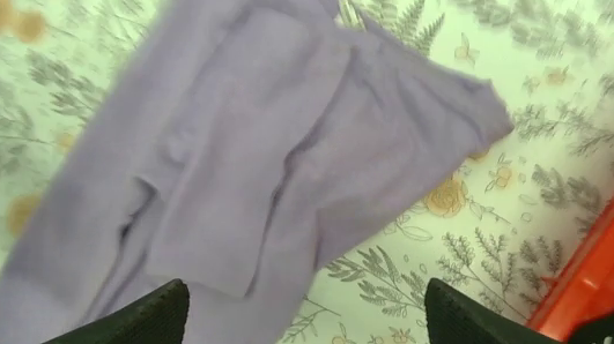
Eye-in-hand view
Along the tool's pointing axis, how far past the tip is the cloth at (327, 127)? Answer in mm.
Close to 184 millimeters.

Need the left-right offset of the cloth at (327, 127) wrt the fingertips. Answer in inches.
Maybe 0.5 inches to the right.

